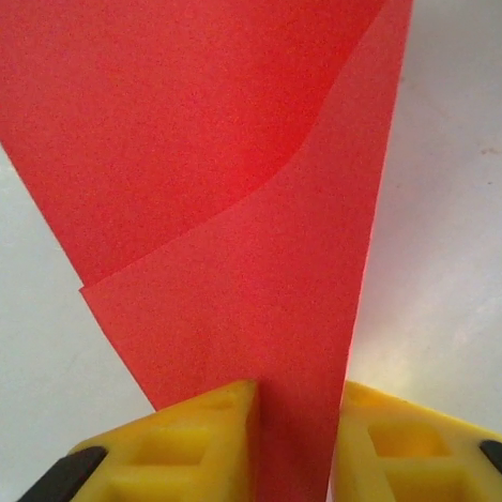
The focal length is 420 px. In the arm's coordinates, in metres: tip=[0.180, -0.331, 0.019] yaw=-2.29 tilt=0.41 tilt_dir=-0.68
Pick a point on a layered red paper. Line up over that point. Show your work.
Layered red paper: pixel (193, 135)
Going straight down, the gripper lands at: (292, 401)
Error right in the image ~ -0.021 m
Error up in the image ~ 0.059 m
Image right, in the arm's axes = (cos(yaw), sin(yaw)) = (cos(-2.29), sin(-2.29)) = (-0.659, -0.752)
Image up, in the arm's axes = (-sin(yaw), cos(yaw)) = (0.752, -0.659)
Move = error right * image right + error up * image up = -0.021 * (-0.659, -0.752) + 0.059 * (0.752, -0.659) = (0.058, -0.023) m
Target = tip + move = (0.180, -0.331) + (0.058, -0.023) = (0.238, -0.354) m
Distance to move = sqrt(0.058**2 + (-0.023)**2) = 0.062 m
Lined up before the move (within 0.02 m)? 0.062 >= 0.02, so no
